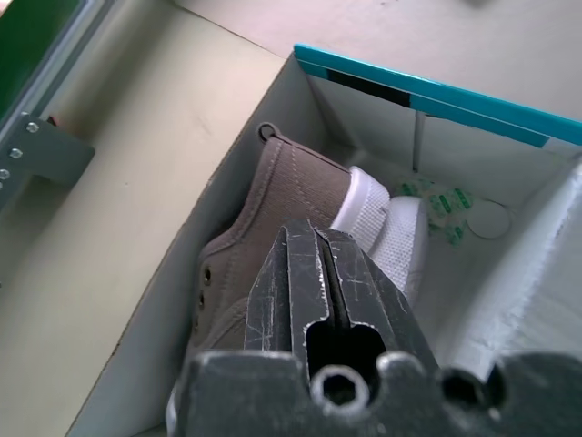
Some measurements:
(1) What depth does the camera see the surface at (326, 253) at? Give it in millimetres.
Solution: Approximately 77 millimetres.
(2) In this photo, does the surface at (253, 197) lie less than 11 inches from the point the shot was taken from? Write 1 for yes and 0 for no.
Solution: 1
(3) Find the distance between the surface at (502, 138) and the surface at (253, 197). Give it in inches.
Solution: Just about 4.0 inches.
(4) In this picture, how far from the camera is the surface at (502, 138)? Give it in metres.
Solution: That's 0.139 metres.
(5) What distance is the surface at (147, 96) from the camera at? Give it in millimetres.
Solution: The surface at (147, 96) sits about 328 millimetres away.
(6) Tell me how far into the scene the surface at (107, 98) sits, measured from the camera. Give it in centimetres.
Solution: Depth: 34.2 centimetres.
